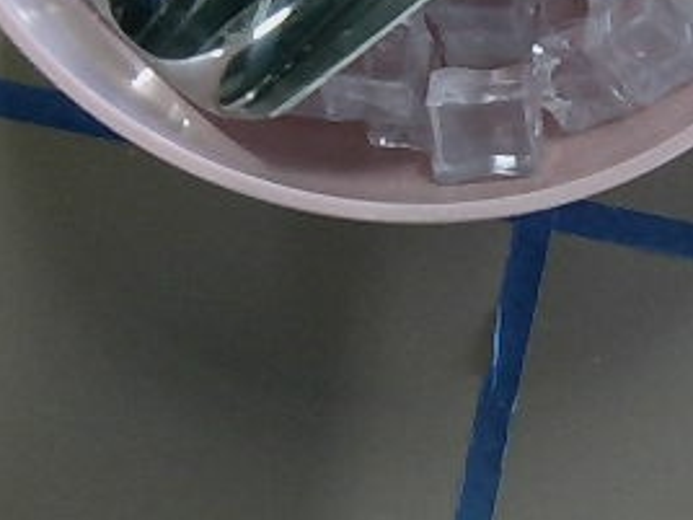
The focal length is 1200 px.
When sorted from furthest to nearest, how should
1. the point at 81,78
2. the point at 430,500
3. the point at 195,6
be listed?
the point at 430,500 → the point at 195,6 → the point at 81,78

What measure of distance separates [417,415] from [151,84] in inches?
4.50

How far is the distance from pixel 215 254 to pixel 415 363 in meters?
0.061

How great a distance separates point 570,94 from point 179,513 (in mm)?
151

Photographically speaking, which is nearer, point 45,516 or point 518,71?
point 518,71

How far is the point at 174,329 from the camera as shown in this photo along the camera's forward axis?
0.329 meters

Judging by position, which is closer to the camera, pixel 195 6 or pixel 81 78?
pixel 81 78

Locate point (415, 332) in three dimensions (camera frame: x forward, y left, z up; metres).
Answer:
(0.324, -0.019, -0.020)

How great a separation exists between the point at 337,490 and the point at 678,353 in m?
0.099

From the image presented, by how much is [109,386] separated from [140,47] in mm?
100

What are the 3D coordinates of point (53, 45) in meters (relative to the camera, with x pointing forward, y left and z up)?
(0.243, 0.056, 0.042)

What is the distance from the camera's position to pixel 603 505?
0.318m

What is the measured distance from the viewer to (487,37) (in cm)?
27.9

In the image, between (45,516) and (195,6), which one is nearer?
(195,6)

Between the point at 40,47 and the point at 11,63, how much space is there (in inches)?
4.03

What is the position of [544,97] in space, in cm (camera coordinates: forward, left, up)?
(27.8, -4.6, 3.8)

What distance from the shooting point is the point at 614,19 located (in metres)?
0.274

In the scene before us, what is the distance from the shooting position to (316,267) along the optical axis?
32.7cm

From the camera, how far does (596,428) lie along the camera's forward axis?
1.047 ft

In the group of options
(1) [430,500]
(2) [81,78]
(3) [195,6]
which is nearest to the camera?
(2) [81,78]

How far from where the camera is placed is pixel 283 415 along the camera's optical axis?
1.070 ft

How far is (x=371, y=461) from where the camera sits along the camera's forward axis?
0.324 metres

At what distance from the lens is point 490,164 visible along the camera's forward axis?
0.278 m
